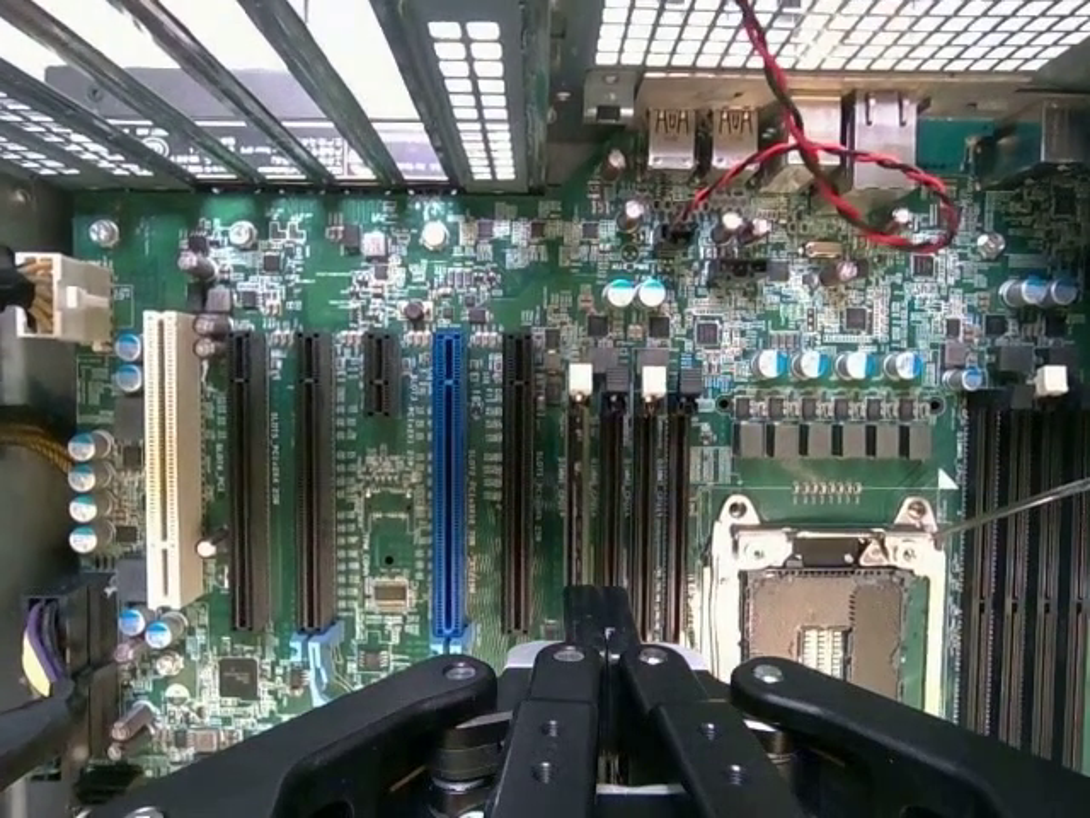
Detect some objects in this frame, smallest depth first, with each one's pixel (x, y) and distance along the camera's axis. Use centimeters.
white PCI slot: [172, 372], 19.0 cm
blue silver capacitor: [128, 346], 19.6 cm
blue silver capacitor: [128, 379], 19.6 cm
black RAM slot: [382, 360], 19.7 cm
blue silver capacitor: [1060, 293], 19.7 cm
blue silver capacitor: [1031, 290], 19.8 cm
blue silver capacitor: [906, 365], 19.9 cm
blue silver capacitor: [133, 621], 19.9 cm
blue silver capacitor: [973, 379], 19.9 cm
black PCIe slot: [247, 418], 19.9 cm
black PCIe slot: [518, 387], 19.9 cm
black PCIe slot: [315, 546], 20.0 cm
blue PCIe slot: [448, 510], 20.0 cm
blue silver capacitor: [169, 627], 20.0 cm
black PCIe slot: [680, 421], 20.2 cm
black PCIe slot: [612, 418], 20.2 cm
black RAM slot: [642, 558], 20.5 cm
black PCIe slot: [578, 546], 20.6 cm
green computer motherboard: [430, 418], 20.6 cm

